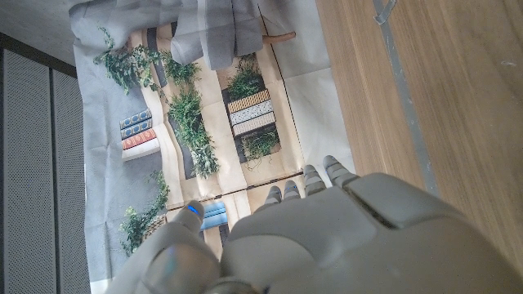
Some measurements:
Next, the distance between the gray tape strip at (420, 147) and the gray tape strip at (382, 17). approx. 15.9 cm
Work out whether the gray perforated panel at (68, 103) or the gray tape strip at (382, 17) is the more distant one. the gray perforated panel
